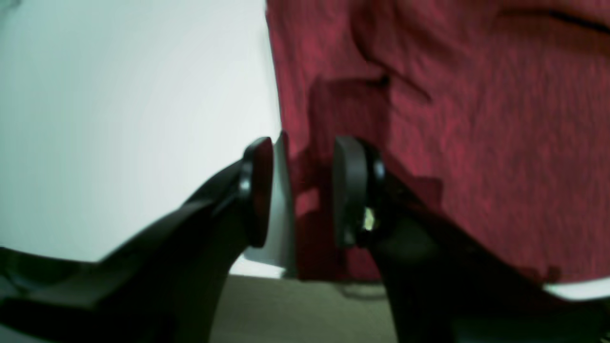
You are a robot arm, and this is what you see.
How far is the point at x=216, y=124 from me, looking through this camera?
a: 16 centimetres
b: 3 centimetres
c: 7 centimetres

a

Need to know if the point at x=270, y=90 is further from the camera than the point at x=484, y=133.
a: No
b: Yes

b

Can you tell how far the point at x=494, y=187 is from the camera?
a: 21 centimetres
b: 11 centimetres

b

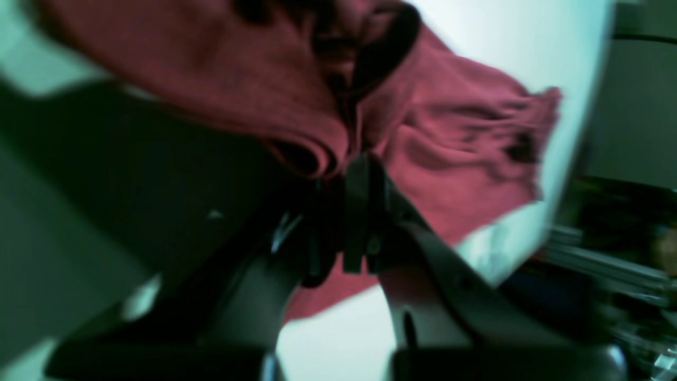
How far is the point at x=463, y=277 from me, looking through this camera?
a: 4 centimetres
b: 6 centimetres

b

Can you tell how far the point at x=78, y=115 is from the camera?
a: 14 centimetres
b: 8 centimetres

b

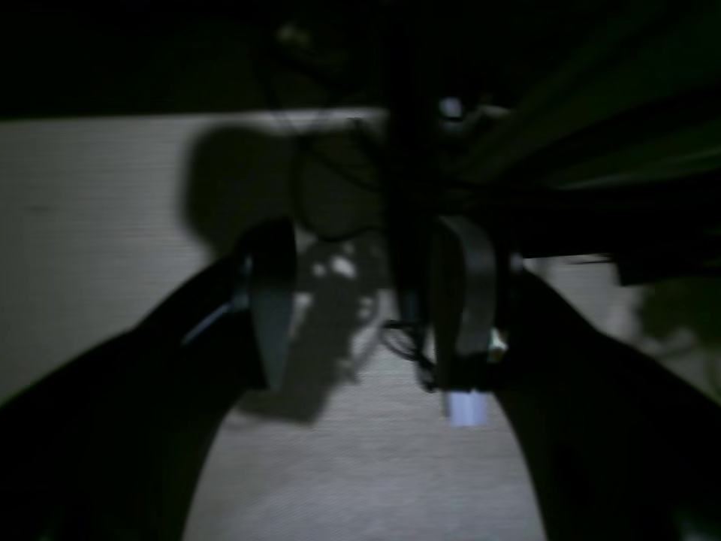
How far is the point at x=432, y=500 from me, looking through this camera?
a: 13 centimetres
b: 19 centimetres

b

Can you tell how far the point at x=17, y=188 is from the camera?
a: 19 centimetres
b: 9 centimetres
c: 41 centimetres
d: 89 centimetres

a

